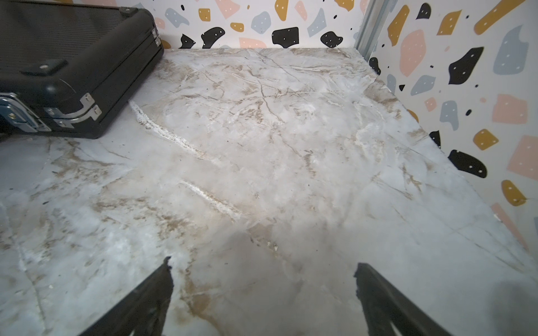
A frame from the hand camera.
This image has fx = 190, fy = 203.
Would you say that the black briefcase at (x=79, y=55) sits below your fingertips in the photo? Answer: no
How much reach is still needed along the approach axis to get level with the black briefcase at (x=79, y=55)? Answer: 0.153 m
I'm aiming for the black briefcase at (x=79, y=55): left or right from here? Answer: left
